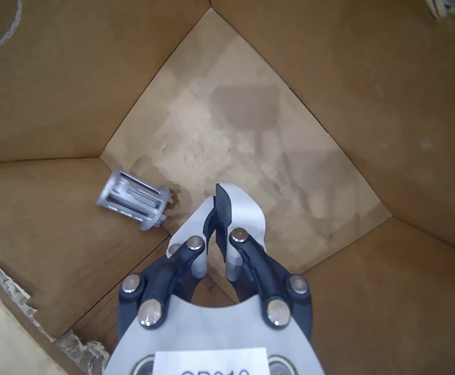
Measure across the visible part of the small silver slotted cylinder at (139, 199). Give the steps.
True span ≈ 6.1 cm
Edge pixels: (106, 182), (164, 213)
Span in the image = √((164 − 106)² + (213 − 182)²) = 66 px
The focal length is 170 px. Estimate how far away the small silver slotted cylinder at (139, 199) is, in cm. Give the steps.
Distance = focal length × true span ÷ span in the image = 170 × 6.1 ÷ 66 = 15.7 cm
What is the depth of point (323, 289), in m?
0.178
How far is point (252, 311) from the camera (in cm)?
6.2
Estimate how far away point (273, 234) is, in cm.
20.8
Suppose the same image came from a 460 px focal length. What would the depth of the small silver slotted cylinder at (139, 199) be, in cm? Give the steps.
Distance = focal length × true span ÷ span in the image = 460 × 6.1 ÷ 66 = 42.5 cm
